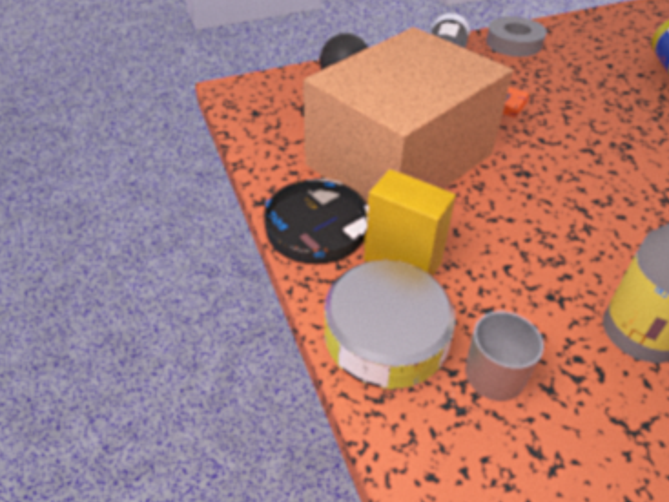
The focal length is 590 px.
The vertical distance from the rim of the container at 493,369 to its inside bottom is 3.7 cm.
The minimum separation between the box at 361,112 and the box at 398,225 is 1.7 cm.
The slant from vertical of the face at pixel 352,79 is 90°.
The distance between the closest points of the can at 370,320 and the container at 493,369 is 1.2 cm.
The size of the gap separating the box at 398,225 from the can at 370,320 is 1.0 cm.
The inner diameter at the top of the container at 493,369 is 3.8 cm.
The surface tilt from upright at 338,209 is 90°.
